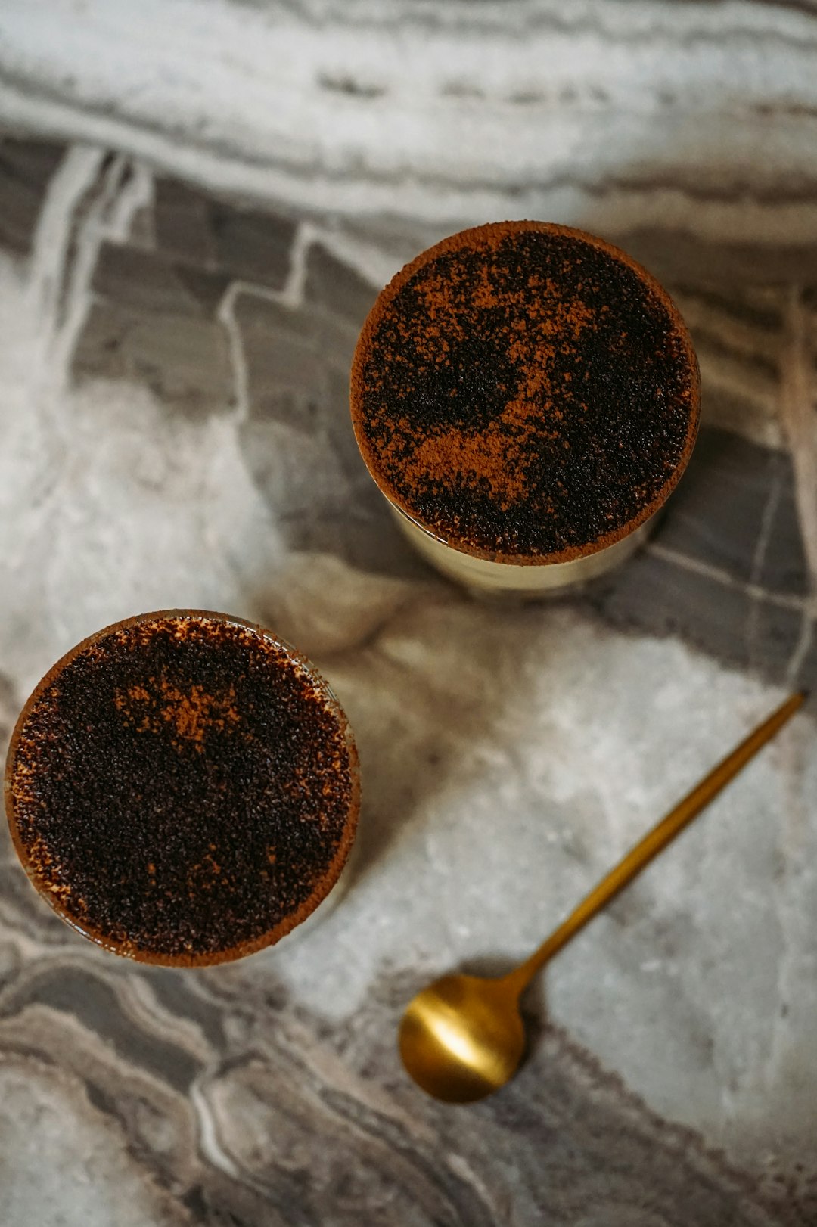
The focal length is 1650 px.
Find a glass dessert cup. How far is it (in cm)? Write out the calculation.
Location: (524, 405)
Edges: (513, 225), (535, 593)
Span in the image = sqrt((535 - 513)^2 + (593 - 225)^2) = 369 px
Actual span: about 8.5 cm
Depth = focal length * actual span / span in the image = 1650 * 8.5 / 369 = 38.0 cm
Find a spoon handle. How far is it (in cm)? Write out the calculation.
Location: (654, 843)
Edges: (509, 986), (801, 696)
Span in the image = sqrt((801 - 509)^2 + (986 - 696)^2) = 412 px
Actual span: about 9.9 cm
Depth = focal length * actual span / span in the image = 1650 * 9.9 / 412 = 39.6 cm
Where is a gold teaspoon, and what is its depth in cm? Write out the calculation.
Location: (489, 1014)
Edges: (418, 1084), (797, 697)
Span in the image = sqrt((797 - 418)^2 + (1084 - 697)^2) = 542 px
Actual span: about 13.0 cm
Depth = focal length * actual span / span in the image = 1650 * 13.0 / 542 = 39.6 cm
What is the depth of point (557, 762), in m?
0.411
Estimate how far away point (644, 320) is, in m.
0.381
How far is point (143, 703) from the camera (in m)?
0.379
